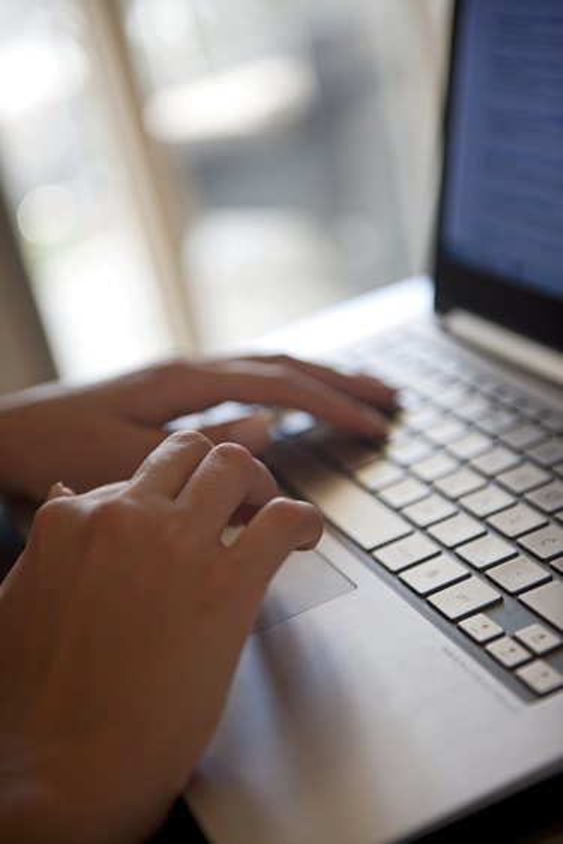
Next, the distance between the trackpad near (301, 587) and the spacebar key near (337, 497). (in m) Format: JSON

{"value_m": 0.061}

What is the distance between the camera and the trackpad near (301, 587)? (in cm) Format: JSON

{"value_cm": 49.5}

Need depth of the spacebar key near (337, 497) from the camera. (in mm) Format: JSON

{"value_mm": 546}

